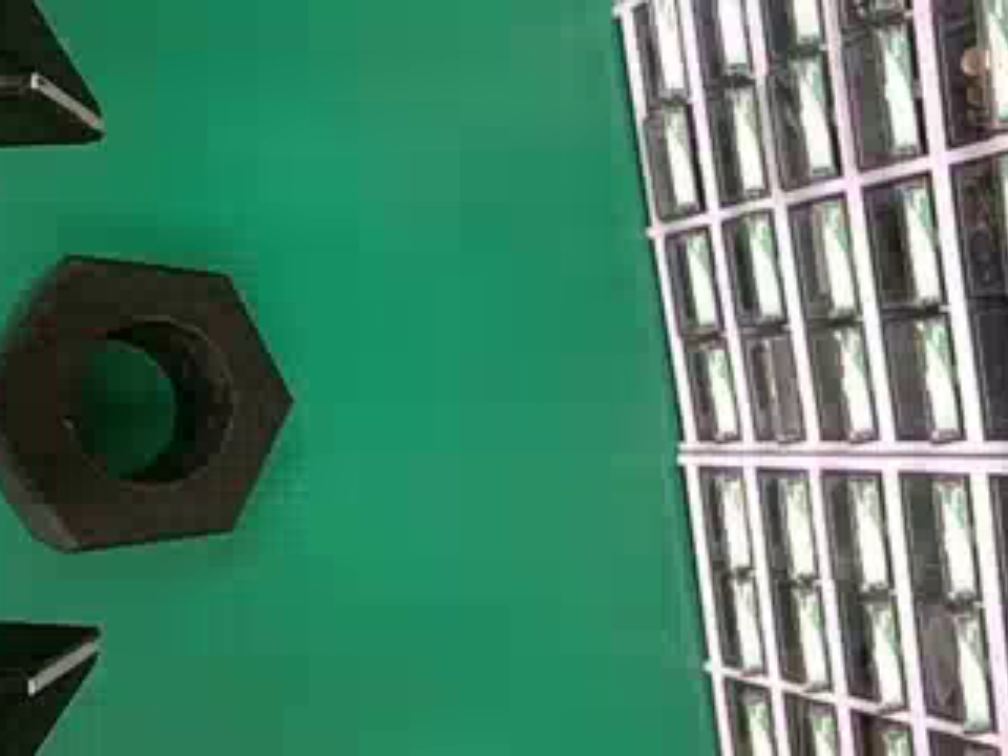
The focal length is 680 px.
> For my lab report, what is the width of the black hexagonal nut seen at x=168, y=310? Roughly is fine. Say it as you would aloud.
three inches
